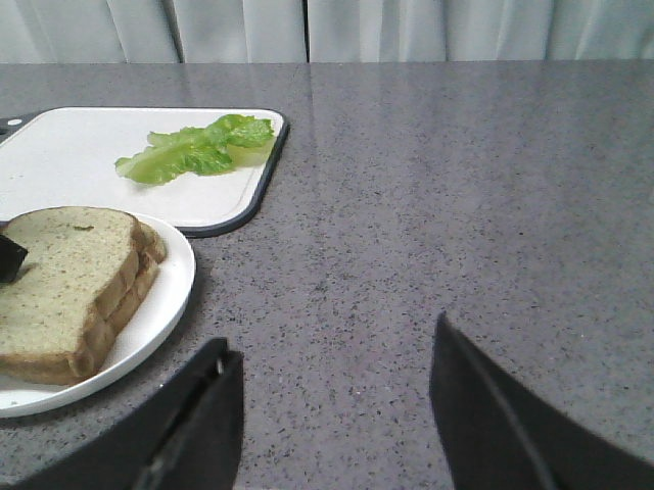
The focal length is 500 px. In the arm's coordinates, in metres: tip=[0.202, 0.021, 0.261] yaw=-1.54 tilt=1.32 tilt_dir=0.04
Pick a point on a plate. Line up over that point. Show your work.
Plate: at (169, 295)
Going straight down, the gripper lands: below the picture
Gap right in the picture ~ -0.119 m
Gap up in the picture ~ 0.181 m
Picture right, in the arm's axes = (cos(yaw), sin(yaw)) = (cos(-1.54), sin(-1.54)) = (0.031, -1.000)
Picture up, in the arm's axes = (-sin(yaw), cos(yaw)) = (1.000, 0.031)
Move = gap right * picture right + gap up * picture up = -0.119 * (0.031, -1.000) + 0.181 * (1.000, 0.031) = (0.177, 0.125) m
Goal = tip + move = (0.202, 0.021) + (0.177, 0.125) = (0.379, 0.146) m
Distance to move = sqrt(0.177**2 + 0.125**2) = 0.217 m
Lined up before the move (within 0.02 m)? 0.217 >= 0.02, so no
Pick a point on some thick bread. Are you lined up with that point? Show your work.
Thick bread: at (61, 276)
Going straight down, the gripper lands: below the picture
Gap right in the picture ~ -0.176 m
Gap up in the picture ~ 0.167 m
Picture right, in the arm's axes = (cos(yaw), sin(yaw)) = (cos(-1.54), sin(-1.54)) = (0.031, -1.000)
Picture up, in the arm's axes = (-sin(yaw), cos(yaw)) = (1.000, 0.031)
Move = gap right * picture right + gap up * picture up = -0.176 * (0.031, -1.000) + 0.167 * (1.000, 0.031) = (0.162, 0.181) m
Goal = tip + move = (0.202, 0.021) + (0.162, 0.181) = (0.364, 0.202) m
Distance to move = sqrt(0.162**2 + 0.181**2) = 0.243 m
Lined up (within 0.02 m)? 0.243 >= 0.02, so no
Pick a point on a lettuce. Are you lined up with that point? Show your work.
Lettuce: at (198, 149)
Going straight down, the gripper lands: below the picture
Gap right in the picture ~ -0.134 m
Gap up in the picture ~ 0.369 m
Picture right, in the arm's axes = (cos(yaw), sin(yaw)) = (cos(-1.54), sin(-1.54)) = (0.031, -1.000)
Picture up, in the arm's axes = (-sin(yaw), cos(yaw)) = (1.000, 0.031)
Move = gap right * picture right + gap up * picture up = -0.134 * (0.031, -1.000) + 0.369 * (1.000, 0.031) = (0.365, 0.145) m
Goal = tip + move = (0.202, 0.021) + (0.365, 0.145) = (0.567, 0.166) m
Distance to move = sqrt(0.365**2 + 0.145**2) = 0.393 m
Lined up (within 0.02 m)? 0.393 >= 0.02, so no
